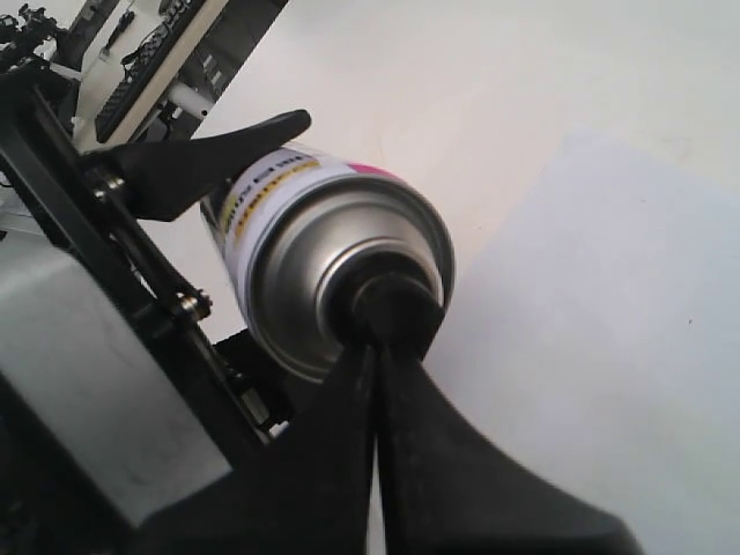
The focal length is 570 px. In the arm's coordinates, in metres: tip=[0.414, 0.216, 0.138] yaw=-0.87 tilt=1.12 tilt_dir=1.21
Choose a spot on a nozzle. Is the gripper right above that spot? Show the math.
Nozzle: at (393, 303)
Where the gripper would land: (665, 506)
Gap right in the picture: about 0.006 m (measured in the arm's xy plane; from this camera angle, the point appears left of the landing spot)
Gap up in the picture: about 0.024 m
Picture right, in the arm's axes = (cos(yaw), sin(yaw)) = (cos(-0.87), sin(-0.87)) = (0.645, -0.764)
Picture up, in the arm's axes = (-sin(yaw), cos(yaw)) = (0.764, 0.645)
Move = gap right * picture right + gap up * picture up = 0.006 * (0.645, -0.764) + 0.024 * (0.764, 0.645) = (0.022, 0.011) m
Target = tip + move = (0.414, 0.216) + (0.022, 0.011) = (0.436, 0.227) m
Length of the move = sqrt(0.022^2 + 0.011^2) = 0.025 m
Lined up (within 0.02 m)? 0.025 >= 0.02, so no
